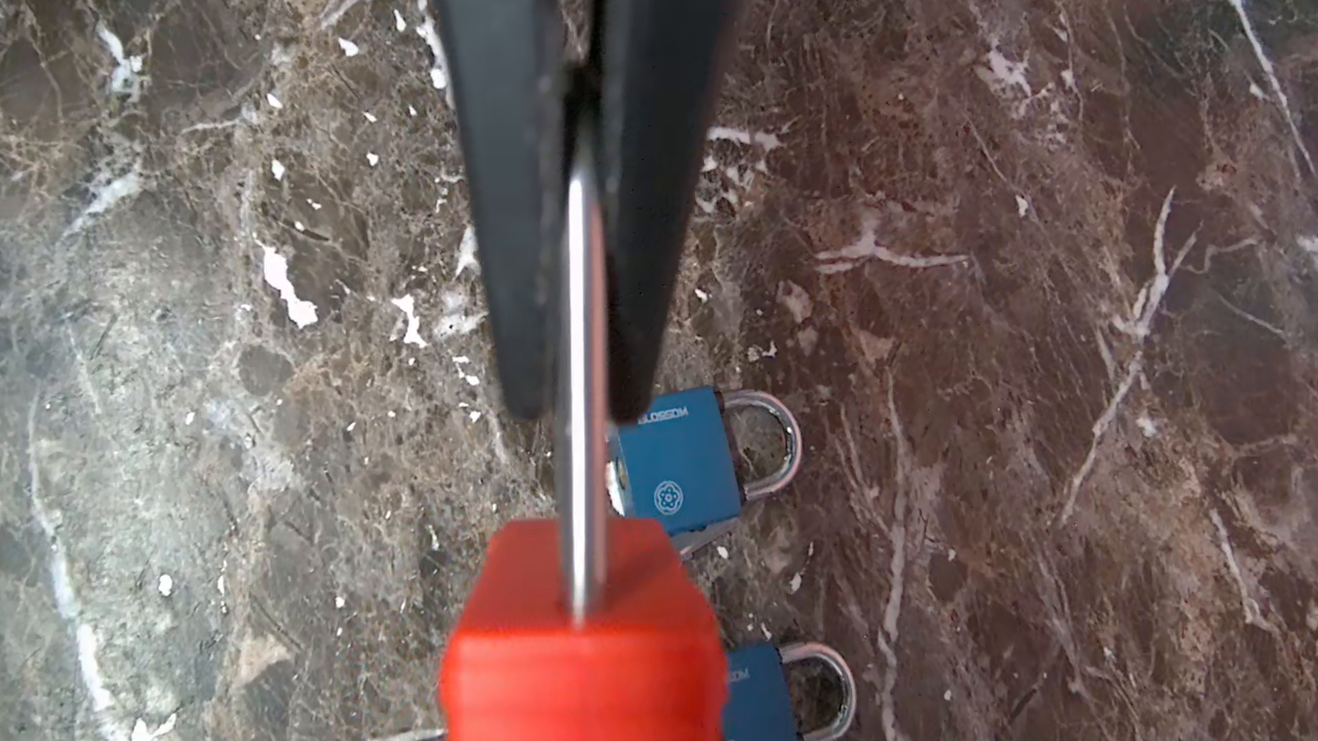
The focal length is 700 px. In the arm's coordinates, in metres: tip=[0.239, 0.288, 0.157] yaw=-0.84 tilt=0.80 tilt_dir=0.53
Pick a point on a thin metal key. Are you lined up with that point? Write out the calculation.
Thin metal key: at (580, 359)
Where the gripper would land, going straight down: (572, 727)
Offset right in the image ≈ -0.009 m
Offset up in the image ≈ 0.035 m
Image right, in the arm's axes = (cos(yaw), sin(yaw)) = (cos(-0.84), sin(-0.84)) = (0.667, -0.745)
Image up, in the arm's axes = (-sin(yaw), cos(yaw)) = (0.745, 0.667)
Move = offset right × image right + offset up × image up = -0.009 × (0.667, -0.745) + 0.035 × (0.745, 0.667) = (0.020, 0.030) m
Target = tip + move = (0.239, 0.288) + (0.020, 0.030) = (0.259, 0.318) m
Distance to move = √(0.020² + 0.030²) = 0.036 m
Lined up (within 0.02 m)? 0.036 ≥ 0.02, so no
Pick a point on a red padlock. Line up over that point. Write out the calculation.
Red padlock: at (585, 719)
Where the gripper would land, going straight down: (572, 727)
Offset right in the image ≈ -0.009 m
Offset up in the image ≈ 0.009 m
Image right, in the arm's axes = (cos(yaw), sin(yaw)) = (cos(-0.84), sin(-0.84)) = (0.667, -0.745)
Image up, in the arm's axes = (-sin(yaw), cos(yaw)) = (0.745, 0.667)
Move = offset right × image right + offset up × image up = -0.009 × (0.667, -0.745) + 0.009 × (0.745, 0.667) = (0.001, 0.013) m
Target = tip + move = (0.239, 0.288) + (0.001, 0.013) = (0.240, 0.301) m
Distance to move = √(0.001² + 0.013²) = 0.013 m
Lined up to begin with (within 0.02 m)? 0.013 < 0.02, so yes
